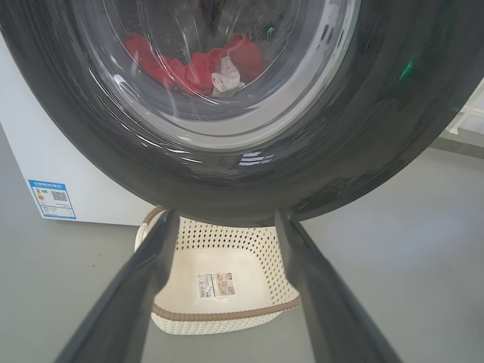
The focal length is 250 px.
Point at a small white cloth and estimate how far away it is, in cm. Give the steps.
Position in the image: (228, 84)
Endpoints: (212, 84), (238, 71)
Span in the image = √((238 − 212)² + (84 − 71)²) = 29 px
Actual span ≈ 4.9 cm
Depth = focal length × actual span ÷ span in the image = 250 × 4.9 ÷ 29 = 42.2 cm
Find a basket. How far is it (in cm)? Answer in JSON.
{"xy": [232, 253], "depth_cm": 55.0}
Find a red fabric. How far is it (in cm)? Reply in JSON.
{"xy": [189, 76], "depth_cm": 41.7}
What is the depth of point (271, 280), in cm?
49.4
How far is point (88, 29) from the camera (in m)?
0.305
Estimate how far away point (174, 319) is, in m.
0.322
